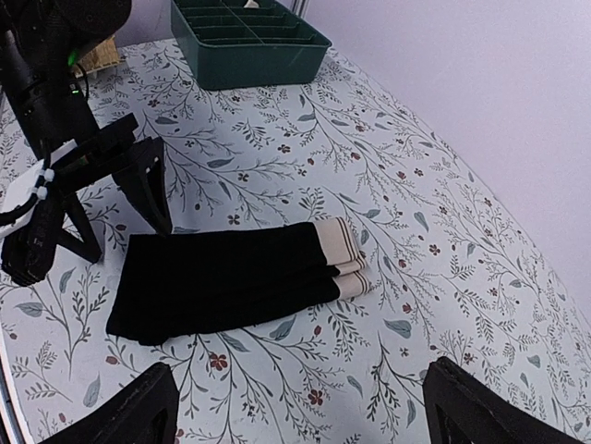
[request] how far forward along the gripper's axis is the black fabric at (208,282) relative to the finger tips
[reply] 160 millimeters
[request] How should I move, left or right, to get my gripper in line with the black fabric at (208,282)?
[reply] left
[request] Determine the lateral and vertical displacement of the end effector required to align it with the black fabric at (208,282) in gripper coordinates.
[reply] 80 millimeters to the left, 80 millimeters down
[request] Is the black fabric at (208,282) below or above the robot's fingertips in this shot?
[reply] above
